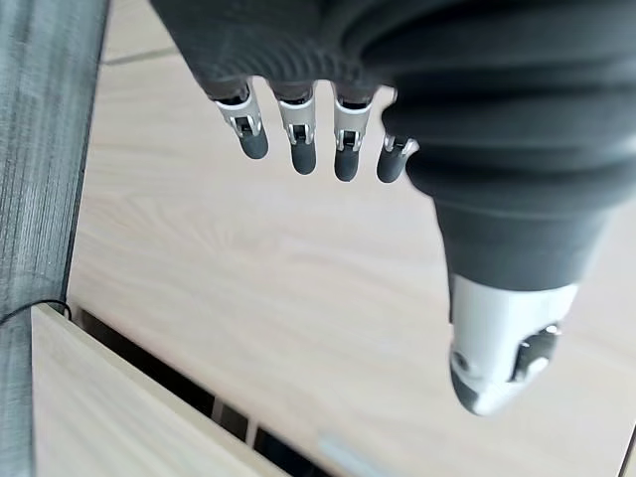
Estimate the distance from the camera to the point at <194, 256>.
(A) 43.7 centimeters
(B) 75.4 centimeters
(A)
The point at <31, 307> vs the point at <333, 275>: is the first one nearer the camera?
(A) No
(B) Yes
(A)
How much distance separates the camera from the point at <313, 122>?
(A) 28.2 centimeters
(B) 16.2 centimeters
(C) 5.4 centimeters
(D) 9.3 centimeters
(B)
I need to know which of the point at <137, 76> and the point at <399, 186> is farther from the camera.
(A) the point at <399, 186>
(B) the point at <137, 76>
(B)
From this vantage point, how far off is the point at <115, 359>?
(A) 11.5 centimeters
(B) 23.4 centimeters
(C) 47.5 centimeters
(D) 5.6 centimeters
(C)
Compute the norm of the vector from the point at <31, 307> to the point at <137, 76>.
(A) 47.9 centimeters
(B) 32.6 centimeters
(A)
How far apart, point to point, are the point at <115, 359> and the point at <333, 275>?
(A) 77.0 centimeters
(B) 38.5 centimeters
(B)
